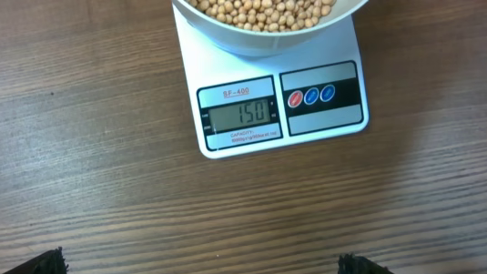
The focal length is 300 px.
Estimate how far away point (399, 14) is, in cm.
27.9
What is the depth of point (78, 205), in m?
0.275
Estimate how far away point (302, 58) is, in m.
0.255
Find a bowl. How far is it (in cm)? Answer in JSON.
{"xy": [242, 42], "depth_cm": 19.3}
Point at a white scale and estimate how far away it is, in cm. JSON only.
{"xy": [285, 99], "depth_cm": 25.6}
